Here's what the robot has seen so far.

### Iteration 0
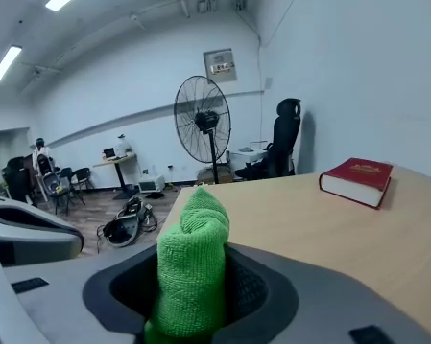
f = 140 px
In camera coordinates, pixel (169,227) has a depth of 0.3 meters.

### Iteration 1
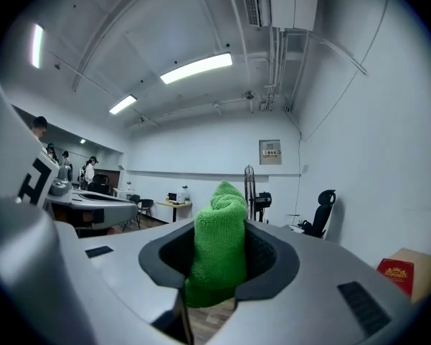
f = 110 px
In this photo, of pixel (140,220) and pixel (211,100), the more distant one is pixel (140,220).
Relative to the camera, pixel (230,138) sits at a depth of 2.4 meters.
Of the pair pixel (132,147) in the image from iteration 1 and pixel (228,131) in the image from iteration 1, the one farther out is pixel (132,147) in the image from iteration 1.
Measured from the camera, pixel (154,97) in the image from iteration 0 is 2.1 meters away.
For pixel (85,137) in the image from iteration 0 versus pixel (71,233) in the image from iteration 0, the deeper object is pixel (85,137) in the image from iteration 0.
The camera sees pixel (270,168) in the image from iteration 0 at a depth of 1.4 meters.
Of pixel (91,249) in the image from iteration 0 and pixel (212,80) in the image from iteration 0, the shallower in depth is pixel (91,249) in the image from iteration 0.
